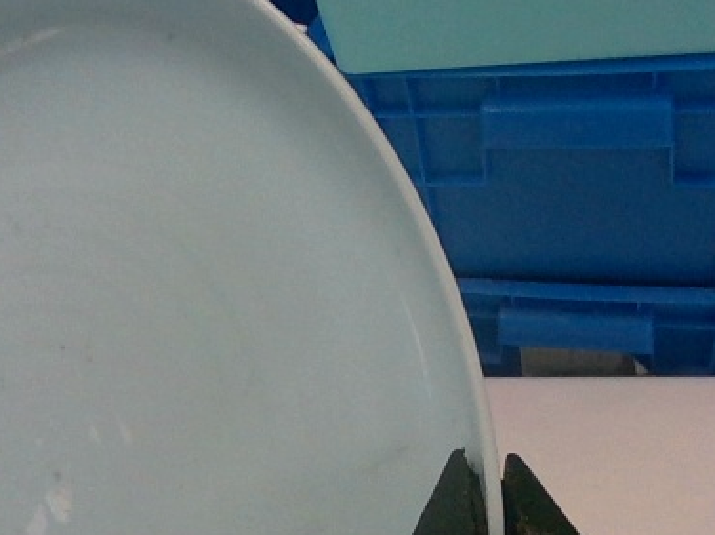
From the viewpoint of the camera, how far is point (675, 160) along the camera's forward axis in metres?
0.430

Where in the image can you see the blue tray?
[582, 191]

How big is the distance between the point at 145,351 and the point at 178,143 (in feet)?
0.111

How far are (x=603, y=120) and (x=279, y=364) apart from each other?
34.4 centimetres

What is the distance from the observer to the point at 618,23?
38.4cm

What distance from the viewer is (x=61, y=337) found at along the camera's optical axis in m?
0.134

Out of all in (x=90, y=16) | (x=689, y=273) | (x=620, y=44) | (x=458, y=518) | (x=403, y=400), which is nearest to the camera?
(x=458, y=518)

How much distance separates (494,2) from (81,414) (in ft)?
1.082

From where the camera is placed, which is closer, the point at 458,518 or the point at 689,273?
the point at 458,518

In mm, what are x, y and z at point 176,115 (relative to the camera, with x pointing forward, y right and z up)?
(125, -29, 24)

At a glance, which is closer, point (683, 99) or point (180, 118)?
point (180, 118)

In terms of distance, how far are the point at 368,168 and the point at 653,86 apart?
1.148ft

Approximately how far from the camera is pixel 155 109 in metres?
0.127

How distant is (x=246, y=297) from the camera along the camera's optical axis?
118 mm

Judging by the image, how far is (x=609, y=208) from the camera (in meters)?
0.463

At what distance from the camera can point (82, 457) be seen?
13.1 cm

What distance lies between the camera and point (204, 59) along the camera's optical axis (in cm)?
12.0

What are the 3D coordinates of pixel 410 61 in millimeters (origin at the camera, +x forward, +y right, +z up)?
(431, 30, 115)
